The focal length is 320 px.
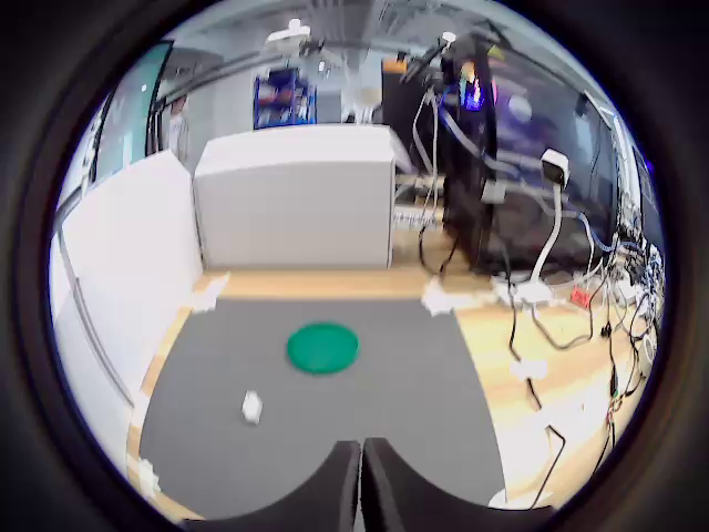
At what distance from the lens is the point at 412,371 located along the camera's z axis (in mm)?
327

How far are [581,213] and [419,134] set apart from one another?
0.386 meters

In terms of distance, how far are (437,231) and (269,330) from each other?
0.440 metres

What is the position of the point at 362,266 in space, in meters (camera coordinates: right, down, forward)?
(0.008, -0.014, 0.542)

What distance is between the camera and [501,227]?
46.7 centimetres

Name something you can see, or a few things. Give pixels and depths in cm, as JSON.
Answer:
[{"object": "terminal", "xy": [252, 407], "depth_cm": 25.8}, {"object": "lid", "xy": [322, 347], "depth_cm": 35.9}]

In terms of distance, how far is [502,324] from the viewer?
1.281 feet

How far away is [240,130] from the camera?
3.925m

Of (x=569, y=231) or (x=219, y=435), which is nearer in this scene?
(x=219, y=435)

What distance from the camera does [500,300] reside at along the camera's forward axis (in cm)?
44.1

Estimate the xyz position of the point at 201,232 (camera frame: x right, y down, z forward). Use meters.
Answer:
(-0.282, -0.077, 0.494)

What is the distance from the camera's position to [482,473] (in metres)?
0.195

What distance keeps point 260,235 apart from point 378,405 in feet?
1.127

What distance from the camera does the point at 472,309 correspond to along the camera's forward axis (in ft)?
1.395

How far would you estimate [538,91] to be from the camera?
1.073 feet

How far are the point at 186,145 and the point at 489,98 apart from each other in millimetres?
4279

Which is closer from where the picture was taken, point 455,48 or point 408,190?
point 455,48

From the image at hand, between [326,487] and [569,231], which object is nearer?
[326,487]
